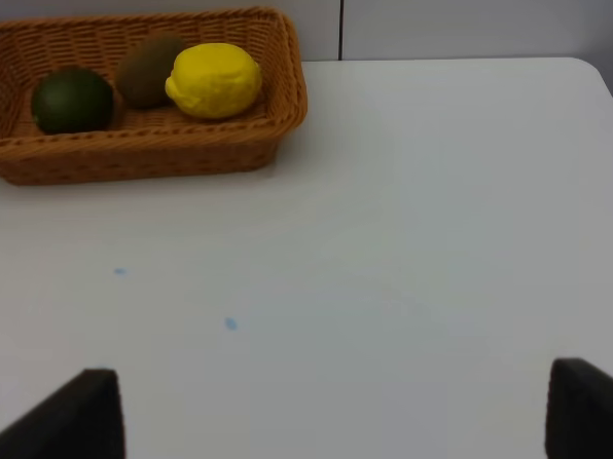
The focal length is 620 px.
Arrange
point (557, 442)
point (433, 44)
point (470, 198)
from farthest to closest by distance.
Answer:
1. point (433, 44)
2. point (470, 198)
3. point (557, 442)

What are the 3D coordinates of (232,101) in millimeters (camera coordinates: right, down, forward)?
(-66, -115, 561)

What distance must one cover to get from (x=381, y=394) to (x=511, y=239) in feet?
0.59

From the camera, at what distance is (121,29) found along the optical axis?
599 mm

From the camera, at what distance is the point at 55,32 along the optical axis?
0.59 metres

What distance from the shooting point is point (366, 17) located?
0.64m

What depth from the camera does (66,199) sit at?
1.753 feet

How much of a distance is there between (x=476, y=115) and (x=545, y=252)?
0.592ft

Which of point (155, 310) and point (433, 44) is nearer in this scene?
point (155, 310)

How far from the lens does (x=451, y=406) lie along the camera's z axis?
398 mm

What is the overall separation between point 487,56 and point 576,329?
351mm

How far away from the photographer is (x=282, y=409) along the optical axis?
1.306 ft

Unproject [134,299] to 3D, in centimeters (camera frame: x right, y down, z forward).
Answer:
(-12.7, 5.2, 46.1)

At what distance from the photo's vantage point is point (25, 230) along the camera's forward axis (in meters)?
0.51

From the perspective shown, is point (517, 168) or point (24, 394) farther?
point (517, 168)

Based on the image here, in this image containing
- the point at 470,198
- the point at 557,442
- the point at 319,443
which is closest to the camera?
the point at 557,442

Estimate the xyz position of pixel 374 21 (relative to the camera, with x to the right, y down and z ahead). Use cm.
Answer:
(7.0, -21.3, 63.8)

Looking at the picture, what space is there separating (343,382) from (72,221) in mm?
265

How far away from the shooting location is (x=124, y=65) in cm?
56.9

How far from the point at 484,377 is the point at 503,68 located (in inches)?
15.00

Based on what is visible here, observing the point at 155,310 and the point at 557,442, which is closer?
the point at 557,442

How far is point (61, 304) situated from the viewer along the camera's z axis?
0.46 metres

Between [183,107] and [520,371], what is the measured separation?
35.6cm
